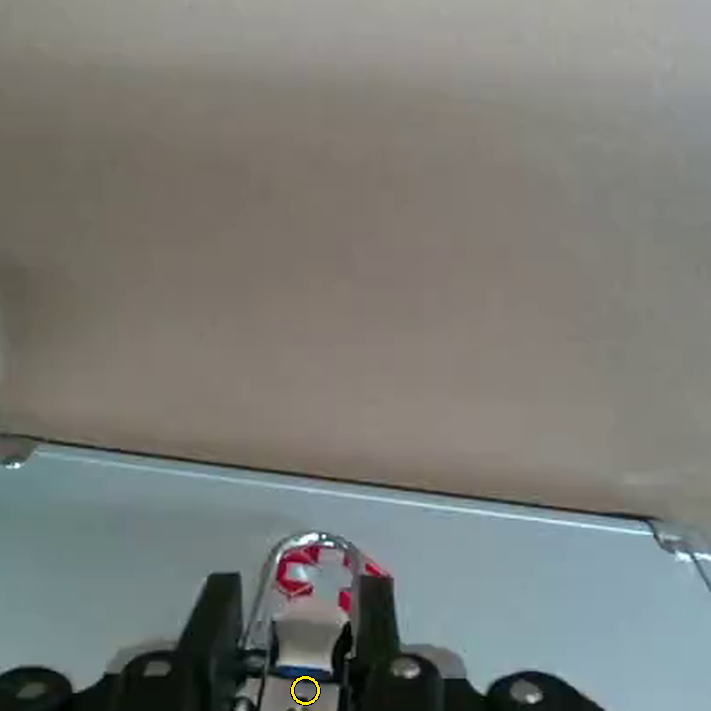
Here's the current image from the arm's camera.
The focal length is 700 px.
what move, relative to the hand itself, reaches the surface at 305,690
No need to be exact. right 0 cm, down 1 cm, back 2 cm
